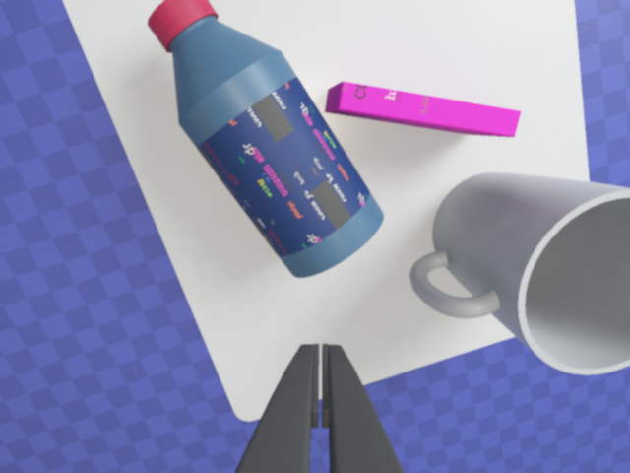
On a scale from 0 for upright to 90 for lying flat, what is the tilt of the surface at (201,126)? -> 49 deg
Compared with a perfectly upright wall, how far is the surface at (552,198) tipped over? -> 1 deg
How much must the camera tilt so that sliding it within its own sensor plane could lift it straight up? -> 73 deg
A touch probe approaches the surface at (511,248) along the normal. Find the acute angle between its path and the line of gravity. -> 89 deg
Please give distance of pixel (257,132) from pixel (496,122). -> 11.8cm
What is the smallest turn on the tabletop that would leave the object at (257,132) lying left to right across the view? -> 56 deg
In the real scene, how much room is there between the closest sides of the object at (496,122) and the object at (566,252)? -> 2.2cm
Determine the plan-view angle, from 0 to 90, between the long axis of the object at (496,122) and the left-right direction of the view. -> 8 deg
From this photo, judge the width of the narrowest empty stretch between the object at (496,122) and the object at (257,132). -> 0.6cm
